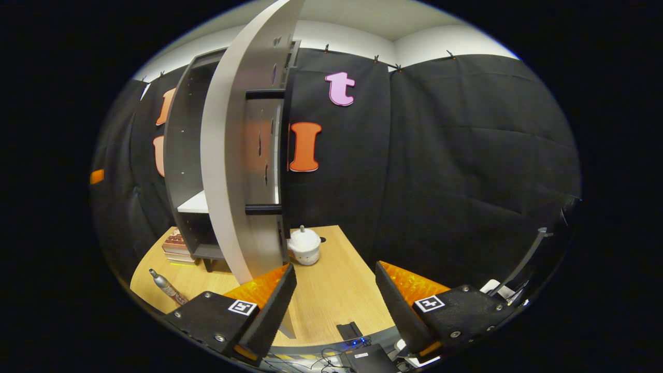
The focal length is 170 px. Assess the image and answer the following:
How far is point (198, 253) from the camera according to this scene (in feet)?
1.542

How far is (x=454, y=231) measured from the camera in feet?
2.309

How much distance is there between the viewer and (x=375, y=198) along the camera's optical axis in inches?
47.69

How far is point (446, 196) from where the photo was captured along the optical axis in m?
0.766

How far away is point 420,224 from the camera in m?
0.931

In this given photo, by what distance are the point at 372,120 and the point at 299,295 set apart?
1211 mm

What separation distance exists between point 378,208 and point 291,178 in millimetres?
697

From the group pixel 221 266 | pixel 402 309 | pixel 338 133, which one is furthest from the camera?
pixel 338 133

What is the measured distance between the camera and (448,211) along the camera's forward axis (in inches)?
29.50

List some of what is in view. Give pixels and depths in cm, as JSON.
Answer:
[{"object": "wooden table", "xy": [331, 290], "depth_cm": 53.8}, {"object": "white lidded pot", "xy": [304, 246], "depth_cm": 63.0}]

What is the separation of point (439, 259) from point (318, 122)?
121.1 cm

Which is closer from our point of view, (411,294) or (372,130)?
(411,294)

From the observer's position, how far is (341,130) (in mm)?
1000

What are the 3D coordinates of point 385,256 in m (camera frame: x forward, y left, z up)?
(1.192, -0.427, -0.605)

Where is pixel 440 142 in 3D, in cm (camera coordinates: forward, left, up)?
(78.3, -62.5, 31.5)

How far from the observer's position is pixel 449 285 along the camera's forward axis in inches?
25.43

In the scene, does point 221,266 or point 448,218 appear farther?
point 448,218

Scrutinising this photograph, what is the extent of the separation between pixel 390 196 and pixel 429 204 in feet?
1.121
